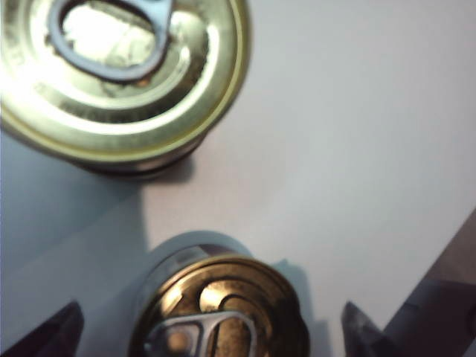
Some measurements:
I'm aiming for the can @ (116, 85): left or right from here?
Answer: Left
